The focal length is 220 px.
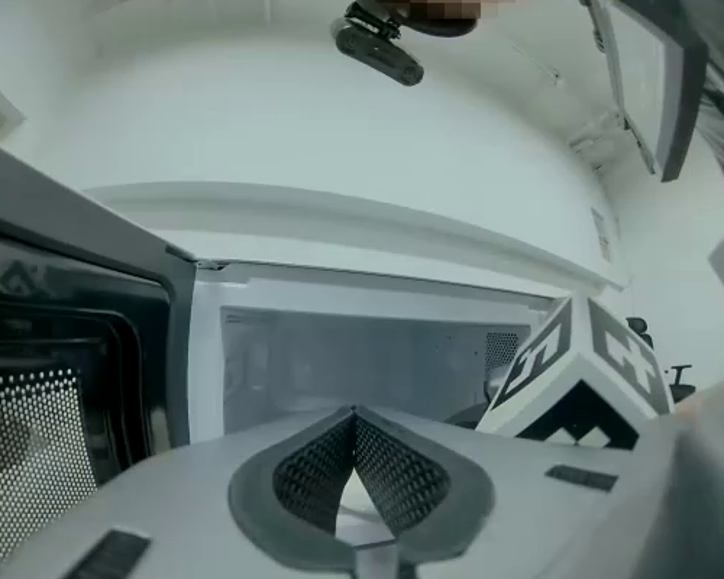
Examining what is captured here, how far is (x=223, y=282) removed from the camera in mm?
124

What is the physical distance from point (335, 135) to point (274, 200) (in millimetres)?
400

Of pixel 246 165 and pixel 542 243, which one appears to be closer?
pixel 246 165

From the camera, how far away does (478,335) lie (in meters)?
0.260

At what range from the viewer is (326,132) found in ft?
2.809

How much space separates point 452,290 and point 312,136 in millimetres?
985

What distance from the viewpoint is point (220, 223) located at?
0.810m

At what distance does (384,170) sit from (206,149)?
76.3cm

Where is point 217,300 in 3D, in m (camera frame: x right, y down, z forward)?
(-0.091, 0.006, 0.122)

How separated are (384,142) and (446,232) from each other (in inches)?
20.87

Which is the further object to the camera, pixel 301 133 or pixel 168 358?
pixel 301 133

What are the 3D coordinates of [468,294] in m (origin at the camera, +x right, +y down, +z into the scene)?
(0.087, 0.003, 0.170)

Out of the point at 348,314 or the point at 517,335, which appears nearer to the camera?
the point at 348,314

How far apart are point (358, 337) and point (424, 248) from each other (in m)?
0.796

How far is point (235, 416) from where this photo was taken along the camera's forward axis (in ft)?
0.724

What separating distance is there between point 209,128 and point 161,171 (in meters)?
0.283

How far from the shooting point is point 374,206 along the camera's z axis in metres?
0.892

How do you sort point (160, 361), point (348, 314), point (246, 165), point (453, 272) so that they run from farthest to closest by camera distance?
point (453, 272) > point (246, 165) > point (348, 314) > point (160, 361)

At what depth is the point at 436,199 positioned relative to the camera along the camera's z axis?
944 mm

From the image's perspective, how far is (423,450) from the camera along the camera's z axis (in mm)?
66

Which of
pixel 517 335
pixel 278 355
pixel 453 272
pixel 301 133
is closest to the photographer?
pixel 517 335

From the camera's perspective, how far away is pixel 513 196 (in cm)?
112.0

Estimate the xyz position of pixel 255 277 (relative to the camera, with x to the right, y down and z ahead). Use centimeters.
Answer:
(-6.7, -0.8, 13.0)
